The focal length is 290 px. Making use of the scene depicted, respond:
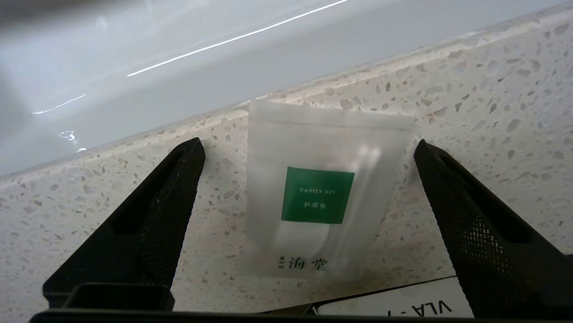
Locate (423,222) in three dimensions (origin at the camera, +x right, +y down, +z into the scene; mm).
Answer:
(69, 29, 148)

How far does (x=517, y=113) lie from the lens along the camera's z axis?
0.397 feet

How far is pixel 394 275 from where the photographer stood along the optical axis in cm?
16.6

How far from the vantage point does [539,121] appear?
0.123m

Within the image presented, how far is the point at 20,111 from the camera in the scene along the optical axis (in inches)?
9.56

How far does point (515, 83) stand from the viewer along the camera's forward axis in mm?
116

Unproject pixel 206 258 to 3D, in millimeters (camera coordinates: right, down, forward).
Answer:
(-44, 52, 162)

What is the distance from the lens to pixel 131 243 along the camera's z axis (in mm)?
74

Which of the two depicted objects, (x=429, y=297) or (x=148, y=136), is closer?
(x=148, y=136)

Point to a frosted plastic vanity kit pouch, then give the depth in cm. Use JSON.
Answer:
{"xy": [318, 193], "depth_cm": 13.6}

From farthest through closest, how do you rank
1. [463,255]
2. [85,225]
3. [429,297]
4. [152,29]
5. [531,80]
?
[429,297] > [152,29] > [85,225] > [531,80] > [463,255]

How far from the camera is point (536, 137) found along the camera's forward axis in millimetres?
126

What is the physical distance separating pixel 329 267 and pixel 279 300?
42 mm

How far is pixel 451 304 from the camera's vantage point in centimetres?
27.0

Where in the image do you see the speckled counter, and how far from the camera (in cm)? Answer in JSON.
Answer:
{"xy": [492, 112], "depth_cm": 12.1}

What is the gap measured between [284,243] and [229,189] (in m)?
0.040

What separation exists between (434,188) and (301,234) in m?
0.067

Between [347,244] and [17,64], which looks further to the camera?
[17,64]

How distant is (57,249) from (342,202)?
0.518ft
